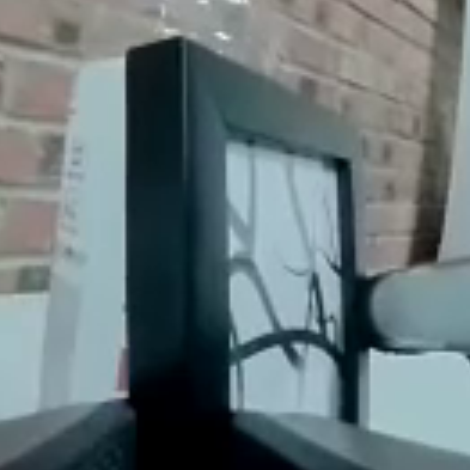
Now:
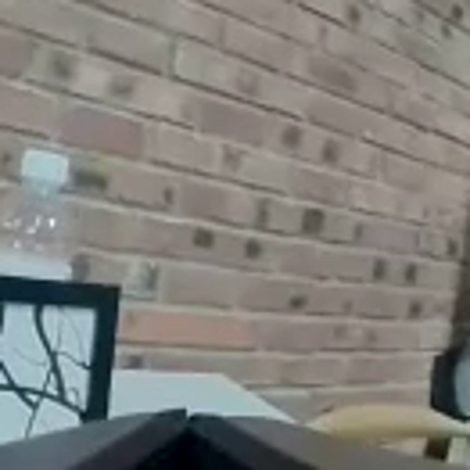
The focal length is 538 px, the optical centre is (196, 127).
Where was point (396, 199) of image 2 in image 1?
[374, 71]
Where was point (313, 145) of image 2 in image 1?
[307, 4]
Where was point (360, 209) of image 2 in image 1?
[346, 81]
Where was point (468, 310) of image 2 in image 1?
[432, 191]
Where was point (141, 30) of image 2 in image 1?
out of view
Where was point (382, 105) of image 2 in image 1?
out of view
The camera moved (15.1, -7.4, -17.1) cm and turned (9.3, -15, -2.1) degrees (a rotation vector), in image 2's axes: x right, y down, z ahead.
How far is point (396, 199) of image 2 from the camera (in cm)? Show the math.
Match in image 1: (374, 71)
Lens distortion: too large to triangulate
Depth by eye ≈ 93.0 cm
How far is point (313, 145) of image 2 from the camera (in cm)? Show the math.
Match in image 1: (307, 4)
Lens distortion: small
With the camera's turn undone = (307, 4) rotated by (-9.3, 15, 2.1) degrees = (465, 94)
Shift in x = 465 − 313 = 152 px
Pixels from centre = 465 − 196 = 269 px
Depth = (focal length × move right − pixels from centre × move ahead) / shift = (538 × 15.1 − 269 × (-17.1)) / 152 = (8123.8 − (-4599.9)) / 152 = 12723.7 / 152 = 83.7 cm
